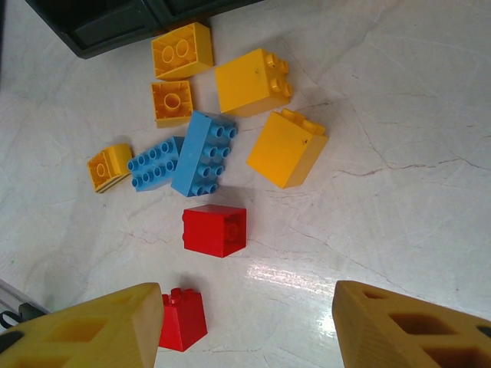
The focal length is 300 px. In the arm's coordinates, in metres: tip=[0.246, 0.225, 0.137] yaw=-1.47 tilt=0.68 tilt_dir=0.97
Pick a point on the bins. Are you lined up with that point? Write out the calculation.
Bins: at (115, 21)
Going straight down, the gripper lands at: (345, 230)
Offset right in the image ≈ -0.177 m
Offset up in the image ≈ 0.167 m
Image right, in the arm's axes = (cos(yaw), sin(yaw)) = (cos(-1.47), sin(-1.47)) = (0.101, -0.995)
Image up, in the arm's axes = (-sin(yaw), cos(yaw)) = (0.995, 0.101)
Move = offset right × image right + offset up × image up = -0.177 × (0.101, -0.995) + 0.167 × (0.995, 0.101) = (0.148, 0.193) m
New position = tip + move = (0.246, 0.225) + (0.148, 0.193) = (0.394, 0.418) m
Length of the move = √(0.148² + 0.193²) = 0.243 m
Lined up (within 0.02 m)? 0.243 ≥ 0.02, so no
